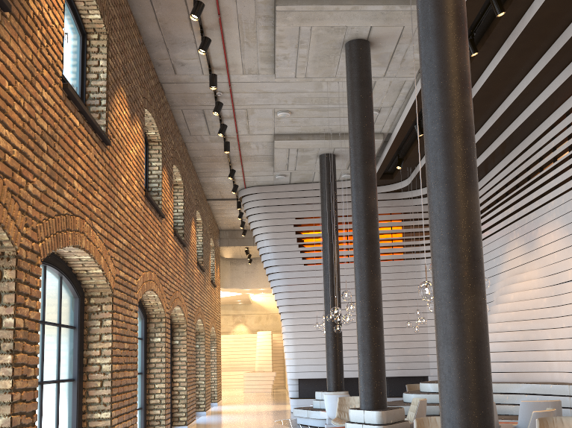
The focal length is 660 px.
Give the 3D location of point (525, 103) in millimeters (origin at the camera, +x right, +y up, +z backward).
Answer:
(4047, 1867, -11209)

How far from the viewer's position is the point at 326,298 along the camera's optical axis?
14336 millimetres

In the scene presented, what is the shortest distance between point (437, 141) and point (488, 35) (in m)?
5.56

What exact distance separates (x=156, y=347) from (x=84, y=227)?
5.12m

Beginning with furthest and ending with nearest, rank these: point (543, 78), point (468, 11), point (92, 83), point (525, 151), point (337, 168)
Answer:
point (337, 168), point (525, 151), point (543, 78), point (468, 11), point (92, 83)

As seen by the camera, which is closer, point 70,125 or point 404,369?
point 70,125

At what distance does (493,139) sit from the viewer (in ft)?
42.6

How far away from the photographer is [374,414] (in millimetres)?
8431

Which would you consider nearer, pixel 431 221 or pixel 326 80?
pixel 431 221

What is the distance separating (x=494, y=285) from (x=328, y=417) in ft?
14.7

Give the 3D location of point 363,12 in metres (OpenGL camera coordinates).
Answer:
(1.04, 2.70, -9.06)

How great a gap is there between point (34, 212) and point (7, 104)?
85 cm

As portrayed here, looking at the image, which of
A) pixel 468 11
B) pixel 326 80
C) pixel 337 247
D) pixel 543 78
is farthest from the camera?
pixel 337 247

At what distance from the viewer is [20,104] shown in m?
4.93

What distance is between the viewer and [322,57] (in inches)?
407

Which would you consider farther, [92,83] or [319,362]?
[319,362]

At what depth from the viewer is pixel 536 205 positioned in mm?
11645

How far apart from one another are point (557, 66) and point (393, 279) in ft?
27.4

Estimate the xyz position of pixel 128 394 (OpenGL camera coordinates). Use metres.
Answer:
(-1.96, -2.24, -8.06)

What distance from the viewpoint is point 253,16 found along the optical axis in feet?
30.8

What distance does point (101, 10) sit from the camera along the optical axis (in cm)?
752

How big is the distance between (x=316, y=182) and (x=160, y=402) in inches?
338

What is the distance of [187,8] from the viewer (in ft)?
30.0
